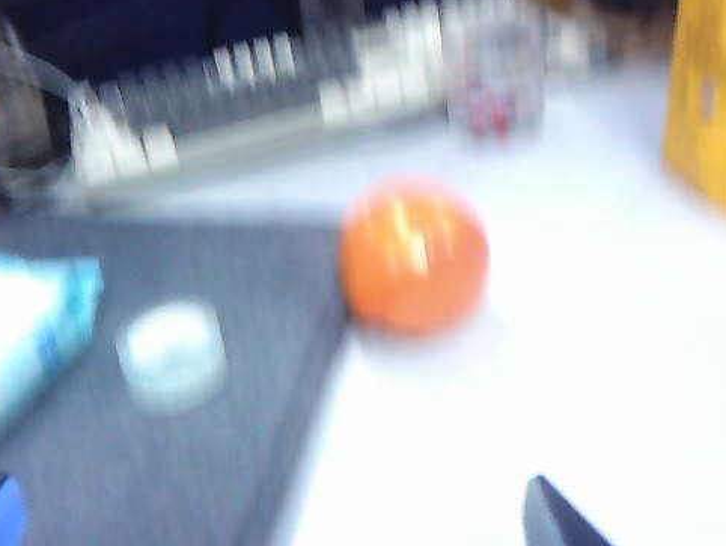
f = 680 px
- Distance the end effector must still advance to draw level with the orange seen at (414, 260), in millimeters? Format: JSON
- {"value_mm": 193}
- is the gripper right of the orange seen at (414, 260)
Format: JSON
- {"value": false}
